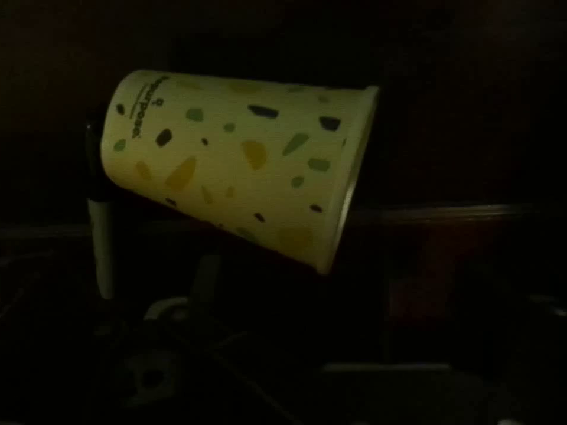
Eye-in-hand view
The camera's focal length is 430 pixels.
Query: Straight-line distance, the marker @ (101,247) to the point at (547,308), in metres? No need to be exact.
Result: Approx. 0.25m
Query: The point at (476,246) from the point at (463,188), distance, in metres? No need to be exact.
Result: Approx. 0.04m
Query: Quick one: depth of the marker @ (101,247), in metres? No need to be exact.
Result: Approx. 0.28m
